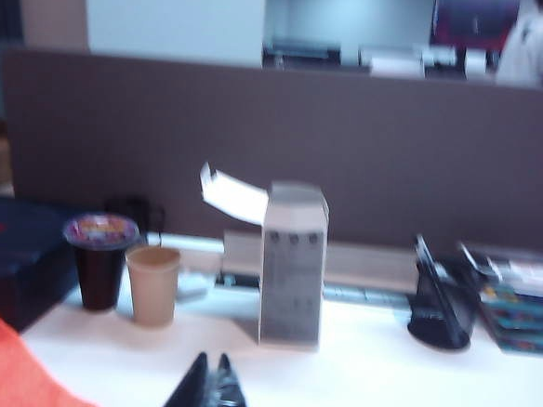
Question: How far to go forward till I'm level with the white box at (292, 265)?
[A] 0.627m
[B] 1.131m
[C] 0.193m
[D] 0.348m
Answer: [D]

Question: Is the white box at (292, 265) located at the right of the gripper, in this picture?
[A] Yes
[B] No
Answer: [A]

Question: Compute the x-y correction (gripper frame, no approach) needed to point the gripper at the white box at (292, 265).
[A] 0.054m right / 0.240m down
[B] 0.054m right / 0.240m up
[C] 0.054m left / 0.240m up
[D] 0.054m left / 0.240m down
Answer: [A]

